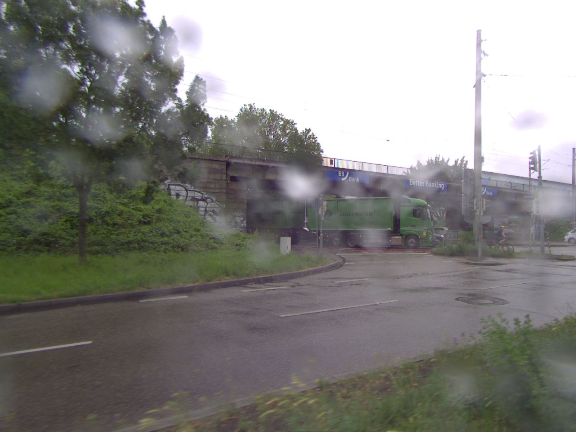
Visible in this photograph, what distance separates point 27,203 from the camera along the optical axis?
15.8 metres

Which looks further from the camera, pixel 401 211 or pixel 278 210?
pixel 278 210

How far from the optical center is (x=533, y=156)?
2291cm

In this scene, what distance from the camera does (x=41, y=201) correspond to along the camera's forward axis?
51.4 feet

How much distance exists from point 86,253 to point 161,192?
31.4 feet

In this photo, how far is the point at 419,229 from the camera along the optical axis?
2565cm

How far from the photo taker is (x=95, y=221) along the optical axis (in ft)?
54.0

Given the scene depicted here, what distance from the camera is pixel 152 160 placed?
13304 millimetres

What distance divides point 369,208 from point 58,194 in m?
19.8

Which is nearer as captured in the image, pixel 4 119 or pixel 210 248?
pixel 4 119

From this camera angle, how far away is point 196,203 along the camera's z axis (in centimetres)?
2605

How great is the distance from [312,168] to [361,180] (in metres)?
5.12

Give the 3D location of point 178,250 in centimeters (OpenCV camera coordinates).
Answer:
(-445, 136, 1466)

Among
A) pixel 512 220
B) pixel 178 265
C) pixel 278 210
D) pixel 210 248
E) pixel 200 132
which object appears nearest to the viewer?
pixel 178 265

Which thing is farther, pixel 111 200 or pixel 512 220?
pixel 512 220

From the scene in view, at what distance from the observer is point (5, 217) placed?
14337 millimetres

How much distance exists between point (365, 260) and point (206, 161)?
15028 millimetres

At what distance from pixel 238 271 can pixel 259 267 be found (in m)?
0.87

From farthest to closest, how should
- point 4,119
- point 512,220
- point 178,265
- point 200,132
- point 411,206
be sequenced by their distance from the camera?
point 512,220 > point 411,206 > point 200,132 > point 178,265 > point 4,119

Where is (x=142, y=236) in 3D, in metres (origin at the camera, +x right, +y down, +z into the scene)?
(-6.21, 0.84, 15.53)

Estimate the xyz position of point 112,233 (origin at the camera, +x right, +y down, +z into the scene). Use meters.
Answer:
(-7.40, 0.72, 15.35)

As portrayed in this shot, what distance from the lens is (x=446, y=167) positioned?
6533 centimetres

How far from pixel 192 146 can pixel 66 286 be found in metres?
7.00
